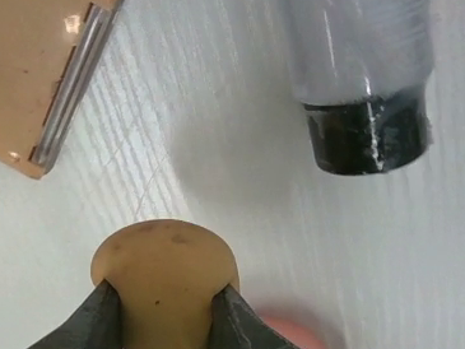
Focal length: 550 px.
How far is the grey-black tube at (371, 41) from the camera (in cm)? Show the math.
True size: about 3.3 cm
Endpoints: (289, 50), (430, 36)
Size in pixels = sqrt((430 - 289)^2 + (50 - 36)^2) = 142 px
Distance = focal length * true size / size in pixels = 550 * 3.3 / 142 = 12.8 cm
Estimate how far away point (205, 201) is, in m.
0.186
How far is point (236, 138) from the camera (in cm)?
17.4
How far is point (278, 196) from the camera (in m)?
0.181
